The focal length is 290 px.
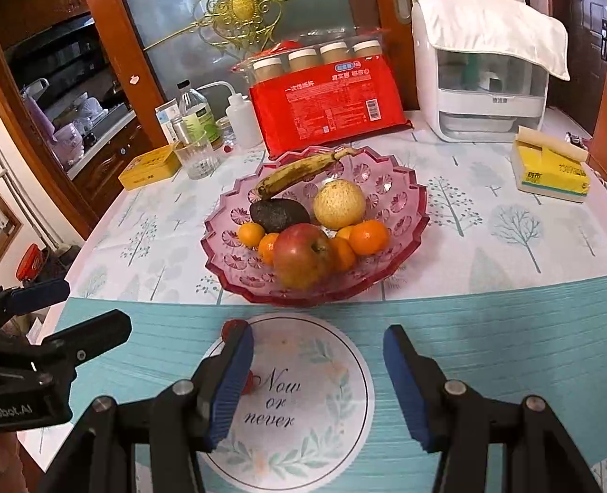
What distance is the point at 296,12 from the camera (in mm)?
499

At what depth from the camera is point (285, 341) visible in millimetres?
307

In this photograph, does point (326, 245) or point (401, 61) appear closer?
point (326, 245)

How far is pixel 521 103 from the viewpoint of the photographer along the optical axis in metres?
0.366

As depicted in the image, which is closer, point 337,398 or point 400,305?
point 337,398

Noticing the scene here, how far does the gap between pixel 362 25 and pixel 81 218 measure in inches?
54.98

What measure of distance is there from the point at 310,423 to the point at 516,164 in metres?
0.487

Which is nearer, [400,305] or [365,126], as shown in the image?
[400,305]

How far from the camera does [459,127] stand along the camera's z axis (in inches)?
18.02

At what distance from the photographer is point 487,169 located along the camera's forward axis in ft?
1.350

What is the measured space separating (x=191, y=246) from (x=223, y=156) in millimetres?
280

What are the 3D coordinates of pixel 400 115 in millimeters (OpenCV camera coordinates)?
(190, -263, 513)

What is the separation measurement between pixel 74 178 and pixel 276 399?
4.913ft

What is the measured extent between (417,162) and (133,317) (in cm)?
52.9

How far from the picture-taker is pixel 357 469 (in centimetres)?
20.0

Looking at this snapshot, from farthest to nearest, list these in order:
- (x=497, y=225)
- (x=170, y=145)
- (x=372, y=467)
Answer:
(x=170, y=145) > (x=497, y=225) > (x=372, y=467)

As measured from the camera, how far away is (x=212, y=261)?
0.313m

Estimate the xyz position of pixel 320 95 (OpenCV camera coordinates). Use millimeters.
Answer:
(28, -278, 483)

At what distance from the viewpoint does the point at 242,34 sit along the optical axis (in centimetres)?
54.2

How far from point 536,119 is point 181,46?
0.835 metres

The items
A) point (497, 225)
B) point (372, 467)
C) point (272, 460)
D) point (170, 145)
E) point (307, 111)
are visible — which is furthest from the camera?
point (170, 145)

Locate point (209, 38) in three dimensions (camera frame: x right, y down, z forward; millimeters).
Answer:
(-241, -518, 560)

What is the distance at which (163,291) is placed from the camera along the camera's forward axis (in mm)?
401
